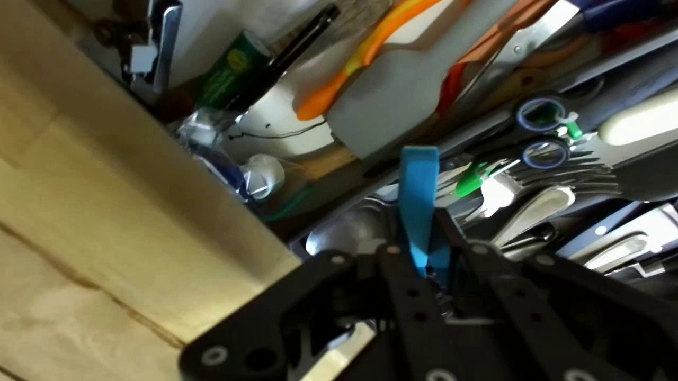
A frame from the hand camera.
What depth does the camera see point [445, 49] at? Give it in meters.
0.244 m
How far off is point [417, 23] from whoever took this picture? Give it in meters.
0.247 m
Find the depth of point [347, 38]. Give it in meters.
0.260 m
Point [142, 18] closer than point [210, 229]? Write 1 for yes and 0 for no.
0
how far apart point [210, 229] and point [445, 49]
Give it in meters.
0.190 m
From the camera's point of view, which is nearer: point [42, 84] or point [220, 26]?
point [42, 84]
